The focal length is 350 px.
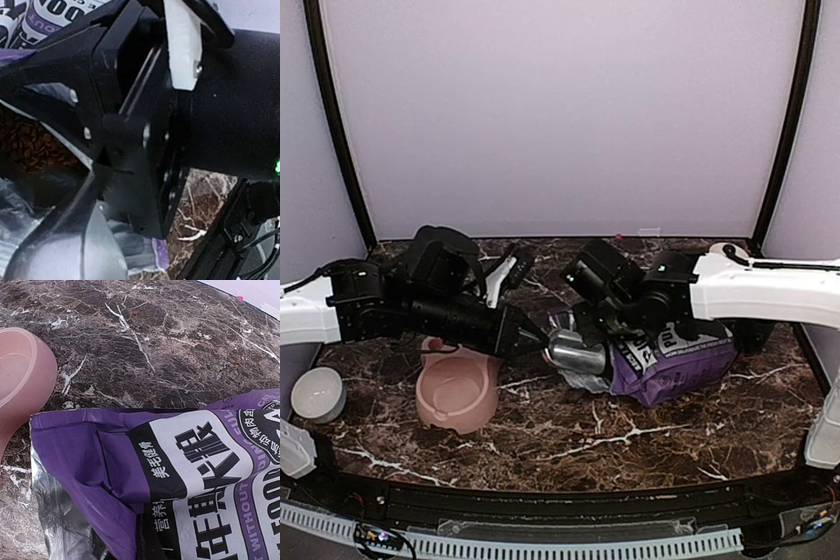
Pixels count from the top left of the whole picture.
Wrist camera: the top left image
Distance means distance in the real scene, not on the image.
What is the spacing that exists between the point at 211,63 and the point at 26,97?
0.318ft

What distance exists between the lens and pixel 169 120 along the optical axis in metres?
0.11

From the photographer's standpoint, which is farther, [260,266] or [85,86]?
[260,266]

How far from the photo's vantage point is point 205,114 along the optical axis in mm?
113

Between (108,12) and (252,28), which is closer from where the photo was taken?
(108,12)

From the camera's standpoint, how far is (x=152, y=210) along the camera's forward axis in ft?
0.39

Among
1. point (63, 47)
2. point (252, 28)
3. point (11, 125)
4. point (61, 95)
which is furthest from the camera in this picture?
point (252, 28)

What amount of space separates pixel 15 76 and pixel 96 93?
0.05 metres

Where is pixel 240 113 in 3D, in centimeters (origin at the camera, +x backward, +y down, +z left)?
(-10.8, -0.8, -3.2)

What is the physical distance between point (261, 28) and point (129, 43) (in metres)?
0.58

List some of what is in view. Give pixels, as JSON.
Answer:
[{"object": "pet food", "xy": [21, 138]}]

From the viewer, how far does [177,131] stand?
119mm

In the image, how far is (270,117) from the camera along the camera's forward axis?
10.5 centimetres

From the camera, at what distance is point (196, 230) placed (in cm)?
45.2

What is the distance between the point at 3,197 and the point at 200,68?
169 millimetres

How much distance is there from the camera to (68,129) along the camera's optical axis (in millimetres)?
161

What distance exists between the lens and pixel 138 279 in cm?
36.4

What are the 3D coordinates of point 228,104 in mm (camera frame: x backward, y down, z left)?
(-109, -11, -28)
